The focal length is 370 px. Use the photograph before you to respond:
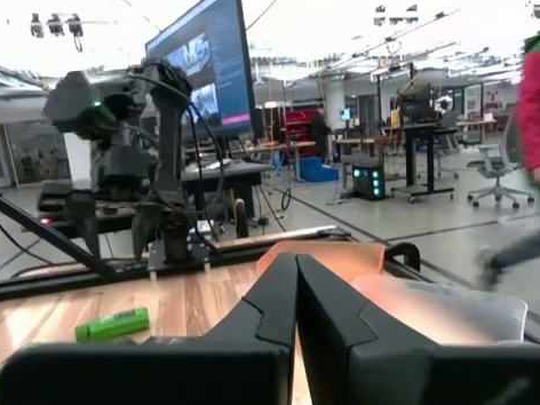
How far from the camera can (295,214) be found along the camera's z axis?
4.917 meters

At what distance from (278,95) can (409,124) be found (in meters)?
1.969

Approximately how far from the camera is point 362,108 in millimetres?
5903

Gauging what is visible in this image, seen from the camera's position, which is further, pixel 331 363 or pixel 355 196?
pixel 355 196

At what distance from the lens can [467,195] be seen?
5.233 m

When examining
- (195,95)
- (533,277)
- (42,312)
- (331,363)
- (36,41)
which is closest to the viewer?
(331,363)

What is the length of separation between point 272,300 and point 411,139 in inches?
223.15

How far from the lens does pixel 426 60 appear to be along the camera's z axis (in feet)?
18.687

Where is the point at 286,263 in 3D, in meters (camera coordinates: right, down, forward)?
(0.004, 0.016, 0.098)

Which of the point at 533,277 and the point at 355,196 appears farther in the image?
the point at 355,196

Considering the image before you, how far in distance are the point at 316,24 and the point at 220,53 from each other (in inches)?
197.20

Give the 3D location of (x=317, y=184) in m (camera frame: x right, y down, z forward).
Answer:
(0.790, -0.294, 6.271)

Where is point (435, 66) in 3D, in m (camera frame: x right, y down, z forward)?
(2.507, -2.057, 5.708)

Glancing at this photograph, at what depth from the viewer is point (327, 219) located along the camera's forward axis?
459.0cm

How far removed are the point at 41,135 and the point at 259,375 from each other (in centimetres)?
572.6

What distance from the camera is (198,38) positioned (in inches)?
45.75

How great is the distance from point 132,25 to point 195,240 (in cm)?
515.0

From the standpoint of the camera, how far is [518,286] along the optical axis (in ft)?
8.462

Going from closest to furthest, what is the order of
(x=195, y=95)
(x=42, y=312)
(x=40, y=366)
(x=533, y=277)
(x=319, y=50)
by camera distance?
(x=40, y=366)
(x=42, y=312)
(x=195, y=95)
(x=533, y=277)
(x=319, y=50)

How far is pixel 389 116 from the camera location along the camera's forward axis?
573.8 cm

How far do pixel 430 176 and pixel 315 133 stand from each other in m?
1.832

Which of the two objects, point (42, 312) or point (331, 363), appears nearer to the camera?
point (331, 363)

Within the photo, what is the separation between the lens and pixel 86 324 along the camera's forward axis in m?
0.513
